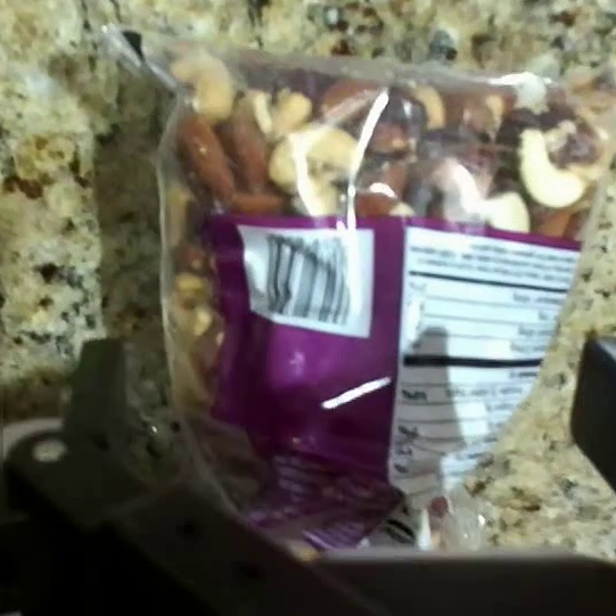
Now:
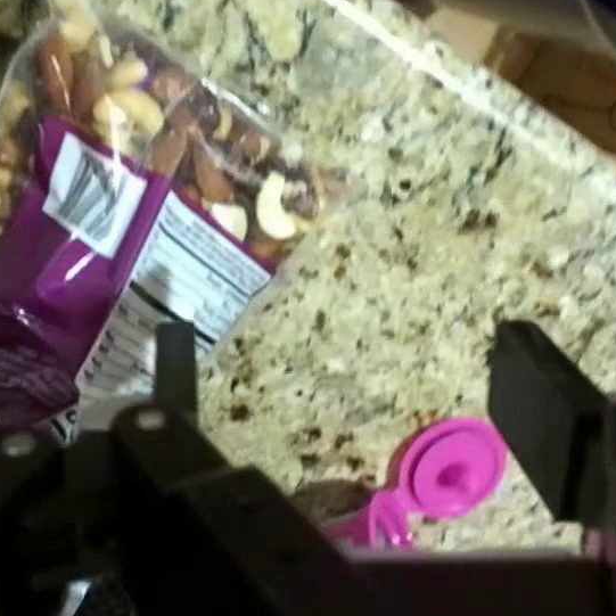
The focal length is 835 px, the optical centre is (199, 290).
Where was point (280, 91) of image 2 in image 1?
[589, 13]
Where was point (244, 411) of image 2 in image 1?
hidden
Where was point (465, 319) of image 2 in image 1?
out of view
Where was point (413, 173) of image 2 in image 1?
out of view
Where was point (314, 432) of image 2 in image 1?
out of view
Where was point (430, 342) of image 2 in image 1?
out of view
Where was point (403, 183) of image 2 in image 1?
out of view
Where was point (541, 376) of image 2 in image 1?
on the gripper
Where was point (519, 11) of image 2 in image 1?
out of view
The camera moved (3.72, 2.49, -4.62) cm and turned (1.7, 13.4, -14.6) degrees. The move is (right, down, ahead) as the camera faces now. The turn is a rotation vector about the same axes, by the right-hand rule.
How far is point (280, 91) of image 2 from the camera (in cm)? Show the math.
Match in image 1: (589, 13)
Lens distortion: small
With the camera's turn undone = (589, 13) rotated by (-1.7, -13.4, 14.6) degrees = (418, 135)
Disparity in x = 418 - 280 = 138 px
Pixels from centre = 418 - 199 = 219 px
Depth = (focal length * move right - pixels from centre * move ahead) / disparity = (835 * 3.72 - 219 * (-4.62)) / 138 = (3106.2 - (-1011.78)) / 138 = 4117.98 / 138 = 29.8 cm
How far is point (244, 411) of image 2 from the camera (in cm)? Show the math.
Match in image 1: hidden, so can't triangulate
Estimated depth: about 35.6 cm
